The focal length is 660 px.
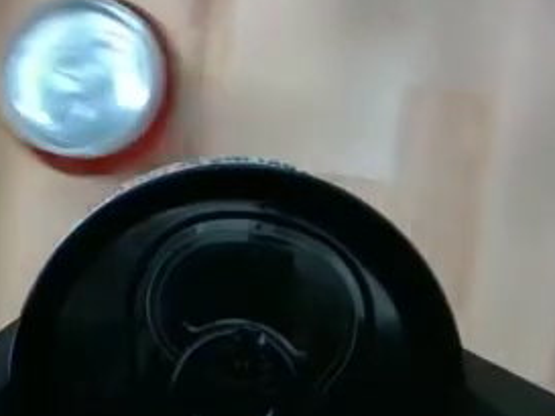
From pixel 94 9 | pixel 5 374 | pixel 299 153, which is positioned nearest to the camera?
pixel 5 374

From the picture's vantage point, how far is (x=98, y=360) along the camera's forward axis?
0.079 m

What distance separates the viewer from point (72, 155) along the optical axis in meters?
0.212

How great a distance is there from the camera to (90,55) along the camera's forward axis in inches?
8.39

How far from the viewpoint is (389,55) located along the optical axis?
34.1cm

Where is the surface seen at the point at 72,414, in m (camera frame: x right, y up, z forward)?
(-0.026, -0.026, 0.079)

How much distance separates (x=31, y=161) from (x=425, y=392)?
289mm

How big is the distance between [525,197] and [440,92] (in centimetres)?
6.5

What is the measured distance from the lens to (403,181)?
33.9 centimetres

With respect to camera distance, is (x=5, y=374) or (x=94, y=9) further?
(x=94, y=9)

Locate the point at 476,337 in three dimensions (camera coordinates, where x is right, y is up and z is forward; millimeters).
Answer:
(94, -63, 337)

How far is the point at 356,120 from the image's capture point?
33.9cm

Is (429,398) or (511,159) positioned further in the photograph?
(511,159)

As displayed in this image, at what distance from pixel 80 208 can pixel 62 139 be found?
0.414 ft

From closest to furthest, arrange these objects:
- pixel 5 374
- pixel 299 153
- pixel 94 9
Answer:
1. pixel 5 374
2. pixel 94 9
3. pixel 299 153

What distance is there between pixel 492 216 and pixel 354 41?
0.354ft

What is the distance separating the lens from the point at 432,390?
8.8 centimetres

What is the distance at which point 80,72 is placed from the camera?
0.699 feet

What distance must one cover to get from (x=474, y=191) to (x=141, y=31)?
193mm

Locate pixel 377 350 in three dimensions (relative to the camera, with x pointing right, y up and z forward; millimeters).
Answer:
(12, -18, 85)

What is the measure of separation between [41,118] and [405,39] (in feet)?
0.645

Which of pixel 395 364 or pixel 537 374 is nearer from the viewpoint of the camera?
pixel 395 364

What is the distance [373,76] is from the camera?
1.115 feet
